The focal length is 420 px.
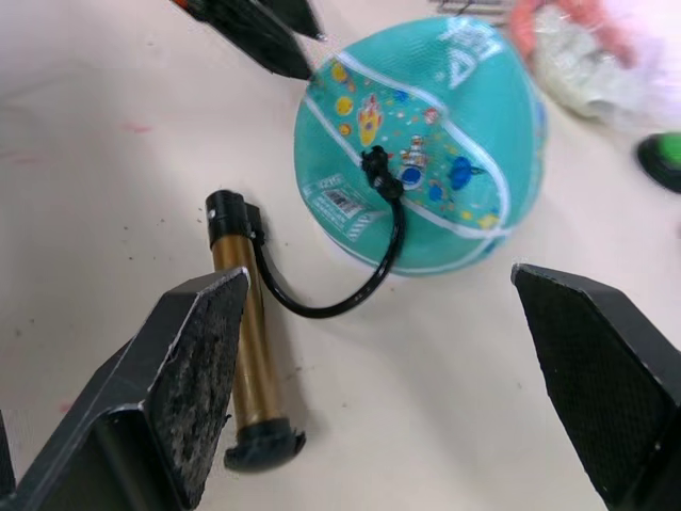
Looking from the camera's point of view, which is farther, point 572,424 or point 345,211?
point 345,211

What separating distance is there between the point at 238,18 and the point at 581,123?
455 millimetres

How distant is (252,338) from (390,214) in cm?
11.7

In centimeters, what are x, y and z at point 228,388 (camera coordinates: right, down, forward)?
(-2.4, 2.8, 8.9)

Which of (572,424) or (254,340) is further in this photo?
(254,340)

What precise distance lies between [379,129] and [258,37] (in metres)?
0.097

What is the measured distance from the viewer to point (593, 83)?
18.85 inches

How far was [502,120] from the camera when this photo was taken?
0.777 feet

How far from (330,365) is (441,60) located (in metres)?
0.215

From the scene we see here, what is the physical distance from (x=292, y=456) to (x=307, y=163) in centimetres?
18.5

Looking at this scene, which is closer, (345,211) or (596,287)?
(596,287)

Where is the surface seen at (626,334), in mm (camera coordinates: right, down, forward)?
(46, 13, 66)

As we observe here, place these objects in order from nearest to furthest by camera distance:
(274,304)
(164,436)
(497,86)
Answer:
(164,436) → (497,86) → (274,304)

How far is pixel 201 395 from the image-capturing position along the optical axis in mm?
73

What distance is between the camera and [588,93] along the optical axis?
1.558 ft

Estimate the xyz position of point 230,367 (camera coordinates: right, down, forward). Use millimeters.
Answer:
(-24, 24, 91)

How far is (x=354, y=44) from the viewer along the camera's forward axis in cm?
28.9

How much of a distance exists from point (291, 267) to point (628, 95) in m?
0.460

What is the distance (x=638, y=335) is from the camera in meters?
0.066

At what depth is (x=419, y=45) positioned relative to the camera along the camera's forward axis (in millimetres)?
267

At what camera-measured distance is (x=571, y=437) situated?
8.0cm

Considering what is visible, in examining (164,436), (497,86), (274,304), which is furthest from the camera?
(274,304)

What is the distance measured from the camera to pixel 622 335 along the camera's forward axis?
66 millimetres
